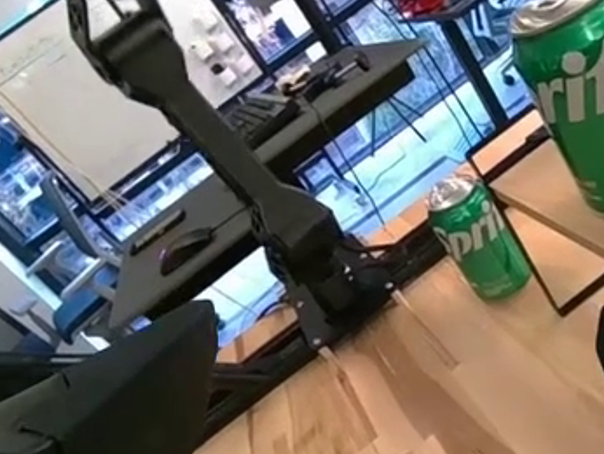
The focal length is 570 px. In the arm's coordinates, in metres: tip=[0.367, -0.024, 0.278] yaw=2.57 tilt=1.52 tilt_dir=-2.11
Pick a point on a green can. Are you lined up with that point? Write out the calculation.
Green can: pixel (589, 61)
Where the gripper would land if lowered vertically: below the picture
Offset right in the picture ≈ 0.092 m
Offset up in the picture ≈ 0.189 m
Picture right, in the arm's axes = (cos(yaw), sin(yaw)) = (cos(2.57), sin(2.57)) = (-0.841, 0.541)
Picture up, in the arm's axes = (-sin(yaw), cos(yaw)) = (-0.541, -0.841)
Move = offset right · picture right + offset up · picture up = 0.092 · (-0.841, 0.541) + 0.189 · (-0.541, -0.841) = (-0.180, -0.109) m
Goal = tip + move = (0.367, -0.024) + (-0.180, -0.109) = (0.187, -0.133) m
Distance to move = √((-0.180)² + (-0.109)²) = 0.210 m
Lined up (within 0.02 m)? 0.210 ≥ 0.02, so no
